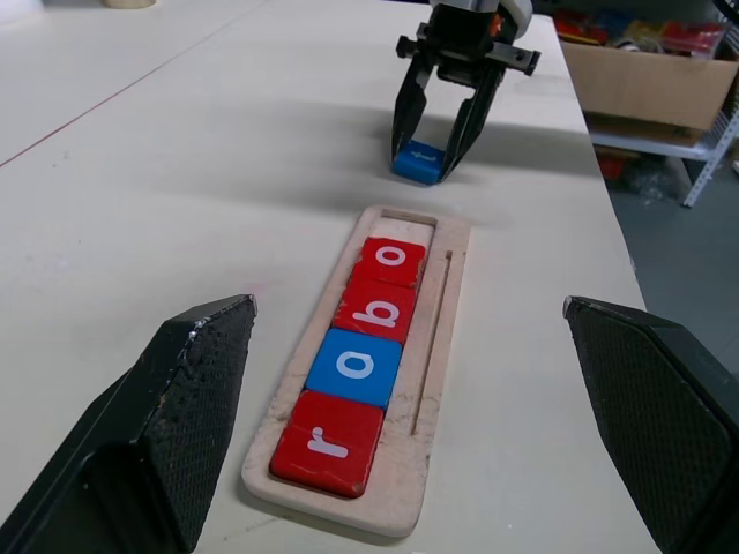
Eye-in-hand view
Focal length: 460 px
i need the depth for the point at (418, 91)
About 30.7 centimeters.
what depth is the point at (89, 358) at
About 18.8 centimeters.
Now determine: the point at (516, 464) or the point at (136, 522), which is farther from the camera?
The point at (516, 464).
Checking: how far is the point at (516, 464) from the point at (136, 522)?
About 13.6 centimeters.
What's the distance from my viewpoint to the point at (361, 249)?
About 23.5 centimeters.
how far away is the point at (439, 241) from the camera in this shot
About 25.1 centimeters.
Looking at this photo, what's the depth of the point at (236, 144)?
About 32.6 centimeters.
